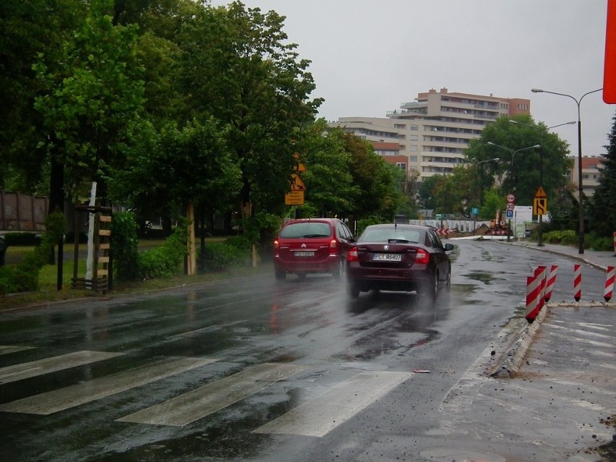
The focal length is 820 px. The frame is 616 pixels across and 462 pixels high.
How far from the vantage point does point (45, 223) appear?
17.8m

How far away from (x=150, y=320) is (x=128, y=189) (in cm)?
931

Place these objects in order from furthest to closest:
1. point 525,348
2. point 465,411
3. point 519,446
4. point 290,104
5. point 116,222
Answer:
point 290,104 → point 116,222 → point 525,348 → point 465,411 → point 519,446

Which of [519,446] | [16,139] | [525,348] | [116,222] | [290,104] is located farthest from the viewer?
[290,104]

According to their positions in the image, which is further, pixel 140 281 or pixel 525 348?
pixel 140 281

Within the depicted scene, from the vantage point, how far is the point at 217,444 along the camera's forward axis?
6090 millimetres

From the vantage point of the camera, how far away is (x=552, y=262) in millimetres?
37312

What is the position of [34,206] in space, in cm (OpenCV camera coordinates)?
(-1680, -151, 5022)

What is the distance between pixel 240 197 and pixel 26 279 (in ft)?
50.5

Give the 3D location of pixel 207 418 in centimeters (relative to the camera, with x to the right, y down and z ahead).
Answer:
(-85, 158, 687)

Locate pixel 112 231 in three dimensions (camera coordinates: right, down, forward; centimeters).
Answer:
(-467, 2, 1955)

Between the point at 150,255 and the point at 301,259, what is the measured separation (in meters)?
4.13

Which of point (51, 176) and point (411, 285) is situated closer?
point (411, 285)

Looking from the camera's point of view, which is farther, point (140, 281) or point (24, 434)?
point (140, 281)

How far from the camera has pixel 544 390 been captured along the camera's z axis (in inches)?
332

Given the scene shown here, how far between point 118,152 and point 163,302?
13.0 meters

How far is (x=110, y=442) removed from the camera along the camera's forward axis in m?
6.13

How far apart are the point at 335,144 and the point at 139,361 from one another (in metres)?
31.7

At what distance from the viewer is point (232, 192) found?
78.0 ft

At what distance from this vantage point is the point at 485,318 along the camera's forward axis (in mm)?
14695

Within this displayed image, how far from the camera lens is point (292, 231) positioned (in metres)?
23.2

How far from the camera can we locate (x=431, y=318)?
47.2ft

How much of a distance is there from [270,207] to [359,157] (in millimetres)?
20536
